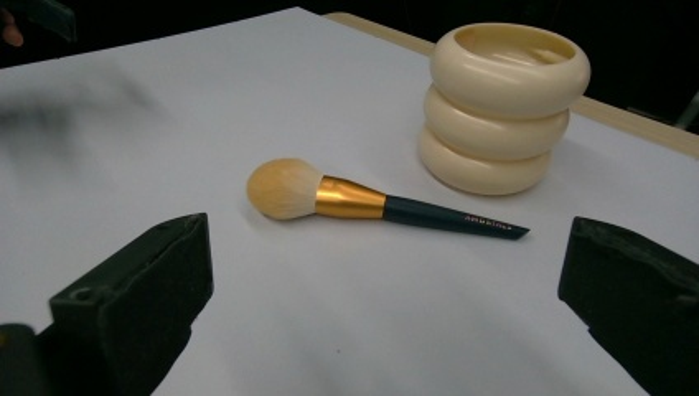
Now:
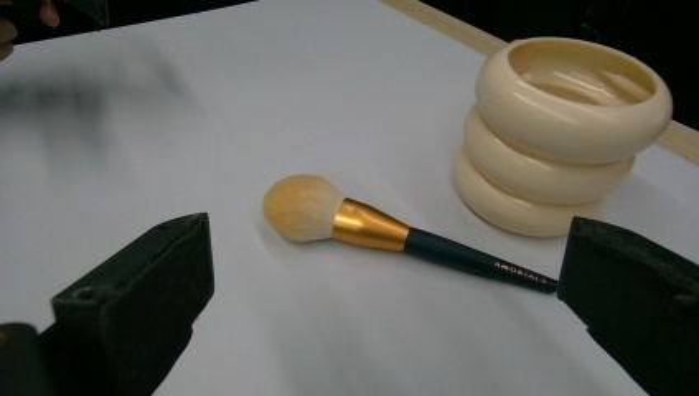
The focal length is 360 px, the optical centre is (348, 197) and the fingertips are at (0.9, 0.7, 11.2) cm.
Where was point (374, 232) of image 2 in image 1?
[354, 202]
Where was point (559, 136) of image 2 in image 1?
[505, 95]
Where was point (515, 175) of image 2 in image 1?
[473, 138]
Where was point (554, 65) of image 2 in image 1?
[493, 47]
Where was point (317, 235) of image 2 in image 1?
[301, 210]
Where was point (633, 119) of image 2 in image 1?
[562, 76]
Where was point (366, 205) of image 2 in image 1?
[344, 179]
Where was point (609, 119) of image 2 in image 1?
[542, 76]
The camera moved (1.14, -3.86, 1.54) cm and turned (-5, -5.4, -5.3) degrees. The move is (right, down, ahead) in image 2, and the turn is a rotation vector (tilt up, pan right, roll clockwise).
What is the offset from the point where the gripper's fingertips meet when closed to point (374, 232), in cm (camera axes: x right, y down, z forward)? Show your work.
Same point in image 1: (354, 202)
Lens distortion: small
With the camera's turn undone = (354, 202) rotated by (5, 5.4, 5.3) degrees = (389, 173)
Parallax in y = 173 - 232 = -59 px
Pixels from centre = 173 - 197 = -24 px
Depth = (focal length · move down - pixels from centre · move ahead) / parallax = (360 · (-3.86) - (-24) · 1.54) / (-59) = (-1389.6 - (-36.96)) / (-59) = -1352.64 / (-59) = 22.9 cm
Right of the camera = (x - centre x) · depth / focal length = (374 - 348) · 22.9 / 360 = 1.7 cm
Down from the camera = (y - centre y) · depth / focal length = (232 - 197) · 22.9 / 360 = 2.2 cm
From the fingertips = (right, down, depth) - fingertips = (1.7, 2.2, 22.9) - (0.9, 0.7, 11.2) = (0.8, 1.5, 11.7) cm
If I closed now, would that point be between the fingertips? no
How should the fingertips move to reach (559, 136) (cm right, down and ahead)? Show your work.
Same point in image 1: (505, 95)
Lens distortion: small
With the camera's turn undone = (505, 95) rotated by (5, 5.4, 5.3) degrees = (564, 72)
Parallax in y = 72 - 136 = -64 px
Pixels from centre = 72 - 197 = -125 px
Depth = (focal length · move down - pixels from centre · move ahead) / parallax = (360 · (-3.86) - (-125) · 1.54) / (-64) = (-1389.6 - (-192.5)) / (-64) = -1197.1 / (-64) = 18.7 cm
Right of the camera = (x - centre x) · depth / focal length = (559 - 348) · 18.7 / 360 = 11.0 cm
Down from the camera = (y - centre y) · depth / focal length = (136 - 197) · 18.7 / 360 = -3.2 cm
From the fingertips = (right, down, depth) - fingertips = (11.0, -3.2, 18.7) - (0.9, 0.7, 11.2) = (10.1, -3.9, 7.5) cm
If I closed now, would that point be between the fingertips? no
